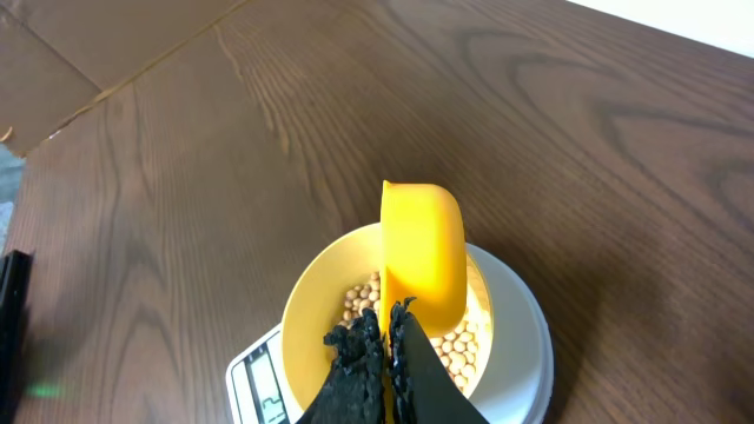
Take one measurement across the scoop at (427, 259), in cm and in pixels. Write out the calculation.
Physical size ≈ 3.0 cm
Endpoints: (383, 259), (465, 259)
Apparent size = 465 − 383 = 82 px
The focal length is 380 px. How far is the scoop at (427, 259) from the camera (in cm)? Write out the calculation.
Distance = focal length × physical size / apparent size = 380 × 3.0 / 82 = 13.9 cm
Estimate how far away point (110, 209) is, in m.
0.53
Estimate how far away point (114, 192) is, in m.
0.55
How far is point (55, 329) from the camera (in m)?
0.43
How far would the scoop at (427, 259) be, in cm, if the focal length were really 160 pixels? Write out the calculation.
Distance = focal length × physical size / apparent size = 160 × 3.0 / 82 = 5.9 cm
